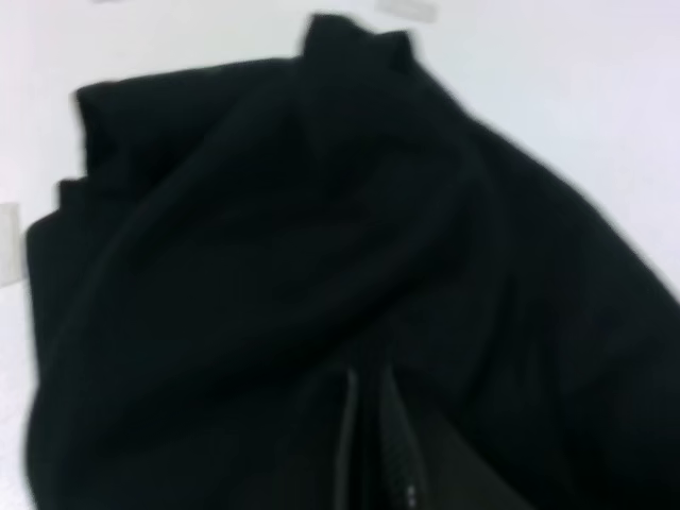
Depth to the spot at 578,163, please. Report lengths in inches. 11.8 inches.
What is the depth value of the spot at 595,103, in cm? 31.9 centimetres.
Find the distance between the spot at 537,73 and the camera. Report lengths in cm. 31.8 centimetres.
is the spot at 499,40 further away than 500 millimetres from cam Nope.
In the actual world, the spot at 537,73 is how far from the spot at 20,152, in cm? 23.3 centimetres.
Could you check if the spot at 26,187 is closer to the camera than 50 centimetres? Yep.
